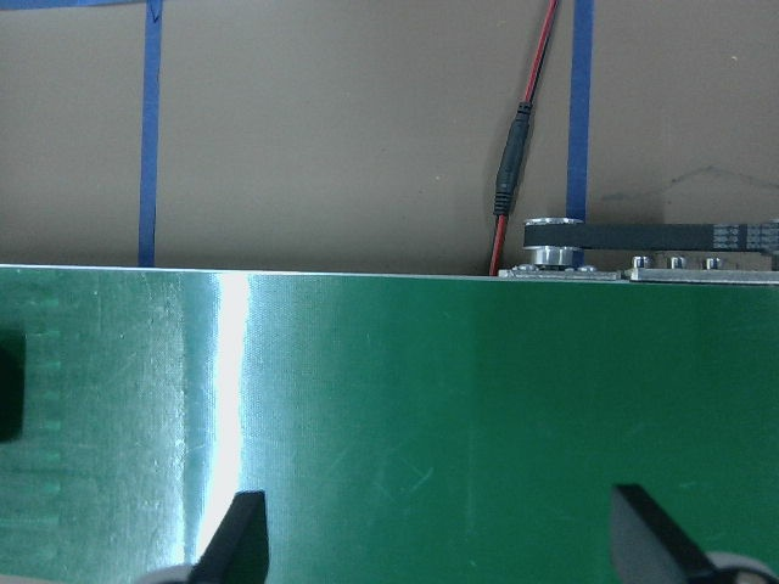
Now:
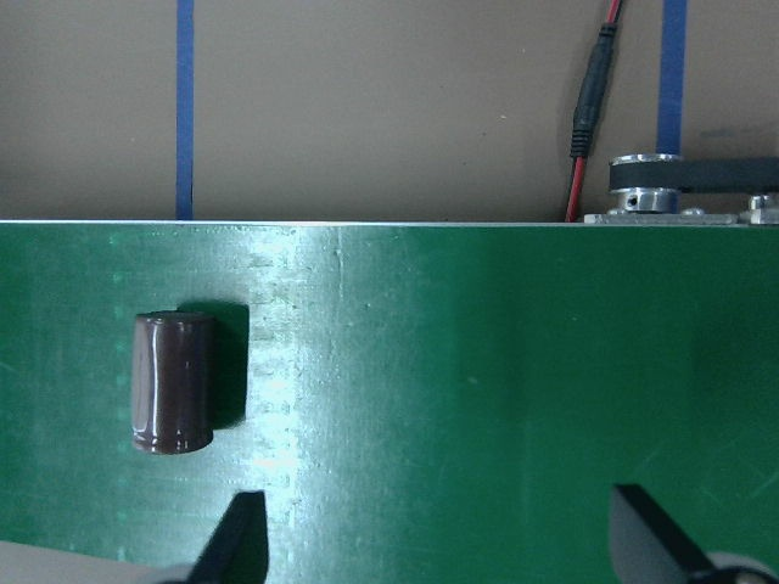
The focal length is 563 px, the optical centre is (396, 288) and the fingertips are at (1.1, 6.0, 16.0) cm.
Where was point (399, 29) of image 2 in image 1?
[347, 99]
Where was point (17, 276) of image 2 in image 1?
out of view
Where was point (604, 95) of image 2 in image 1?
[522, 162]
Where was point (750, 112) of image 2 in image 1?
[642, 181]
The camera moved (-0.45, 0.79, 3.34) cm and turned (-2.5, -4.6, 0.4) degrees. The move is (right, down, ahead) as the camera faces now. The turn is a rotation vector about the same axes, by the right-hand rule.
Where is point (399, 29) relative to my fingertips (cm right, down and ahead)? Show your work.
Same point in image 1: (347, 99)
Lens distortion: small
Corrected for the turn = (347, 99) rotated by (2.5, 4.6, -0.4) degrees = (390, 72)
Disparity in y = 72 - 29 = 43 px
Pixels from centre = 72 - 288 = -216 px
Depth = (focal length * move down - pixels from centre * move ahead) / disparity = (563 * 0.79 - (-216) * 3.34) / 43 = (444.77 - (-721.44)) / 43 = 1166.21 / 43 = 27.1 cm
Right of the camera = (x - centre x) * depth / focal length = (399 - 396) * 27.1 / 563 = 0.1 cm
Down from the camera = (y - centre y) * depth / focal length = (29 - 288) * 27.1 / 563 = -12.5 cm
Offset = (right, down, depth) - fingertips = (0.1, -12.5, 27.1) - (1.1, 6.0, 16.0) = (-1.0, -18.5, 11.1) cm
Is that point where the fingertips would close? no
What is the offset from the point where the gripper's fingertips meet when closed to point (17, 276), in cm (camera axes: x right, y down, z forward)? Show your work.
Same point in image 1: out of view, so can't triangulate
Estimated depth ≈ 25.4 cm
Right of the camera = (x - centre x) * depth / focal length = (17 - 396) * 25.4 / 563 = -17.1 cm
Down from the camera = (y - centre y) * depth / focal length = (276 - 288) * 25.4 / 563 = -0.5 cm
Offset = (right, down, depth) - fingertips = (-17.1, -0.5, 25.4) - (1.1, 6.0, 16.0) = (-18.2, -6.5, 9.4) cm
Is that point where the fingertips would close? no
